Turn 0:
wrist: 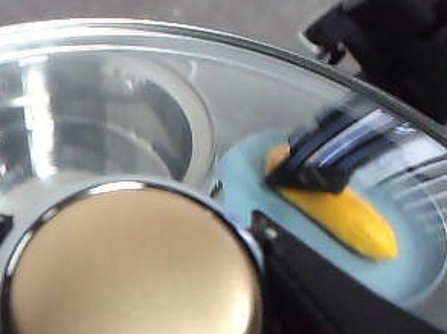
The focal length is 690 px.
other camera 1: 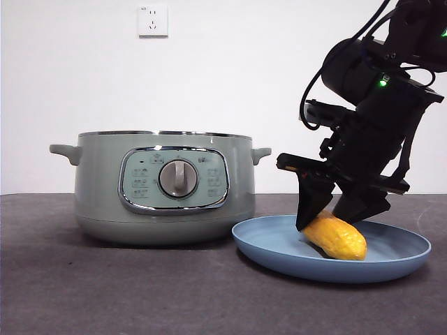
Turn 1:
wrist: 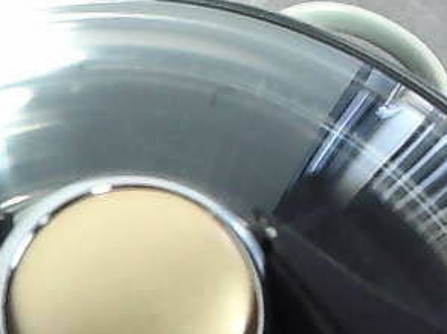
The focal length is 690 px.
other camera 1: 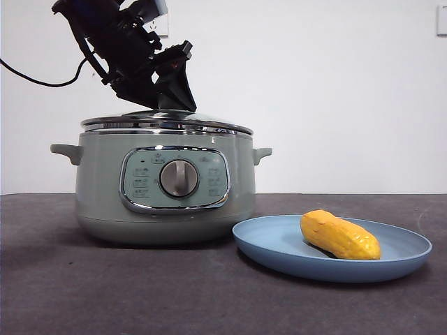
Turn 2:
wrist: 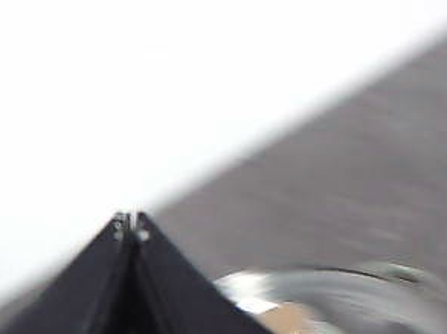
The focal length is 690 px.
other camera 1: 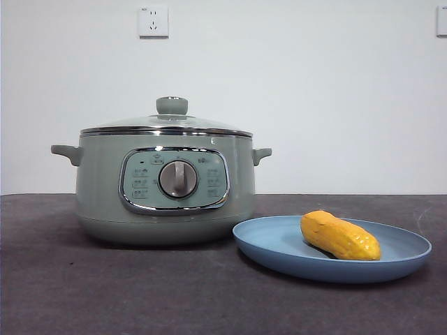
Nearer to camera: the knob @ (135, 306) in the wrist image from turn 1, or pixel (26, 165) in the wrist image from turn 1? Looks like the knob @ (135, 306) in the wrist image from turn 1.
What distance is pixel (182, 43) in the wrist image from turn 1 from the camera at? 190 mm.
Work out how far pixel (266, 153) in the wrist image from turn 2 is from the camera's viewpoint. The depth is 986 mm.
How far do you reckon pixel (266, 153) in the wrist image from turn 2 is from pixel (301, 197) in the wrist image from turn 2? Around 128 mm, point to point.
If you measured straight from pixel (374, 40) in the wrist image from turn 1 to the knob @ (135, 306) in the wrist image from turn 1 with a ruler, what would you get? About 174 mm, straight-line.
